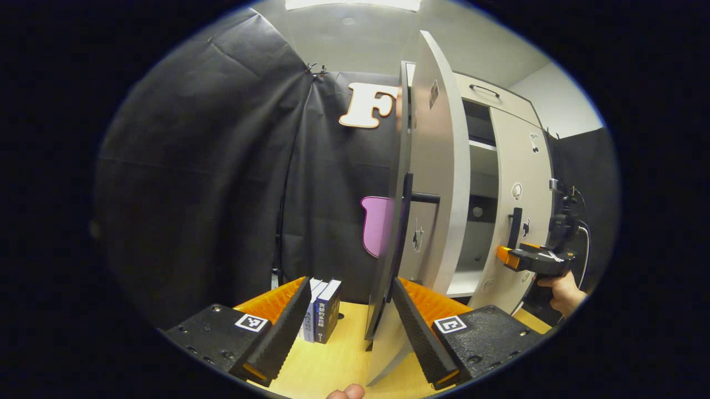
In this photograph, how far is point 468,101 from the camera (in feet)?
1.125

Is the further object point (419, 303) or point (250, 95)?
point (250, 95)

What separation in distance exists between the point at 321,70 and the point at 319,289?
106.3cm

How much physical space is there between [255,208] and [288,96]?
48.8 centimetres

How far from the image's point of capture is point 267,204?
0.561 m

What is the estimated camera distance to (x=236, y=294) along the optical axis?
448mm

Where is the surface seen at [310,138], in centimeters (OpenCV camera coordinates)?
(-17.0, -28.7, 64.4)

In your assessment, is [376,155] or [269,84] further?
[376,155]

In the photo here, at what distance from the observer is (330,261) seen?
66.5cm

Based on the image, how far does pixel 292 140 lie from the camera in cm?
60.2

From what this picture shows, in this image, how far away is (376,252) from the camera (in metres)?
0.649

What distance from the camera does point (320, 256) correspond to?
2.185 ft

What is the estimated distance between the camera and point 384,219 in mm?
644

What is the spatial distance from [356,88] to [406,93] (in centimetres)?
42.0

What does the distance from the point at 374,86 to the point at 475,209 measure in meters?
0.728

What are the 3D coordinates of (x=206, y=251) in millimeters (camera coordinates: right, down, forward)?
(-400, 153, 339)

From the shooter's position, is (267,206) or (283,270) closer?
(267,206)

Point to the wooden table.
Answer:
[333, 366]
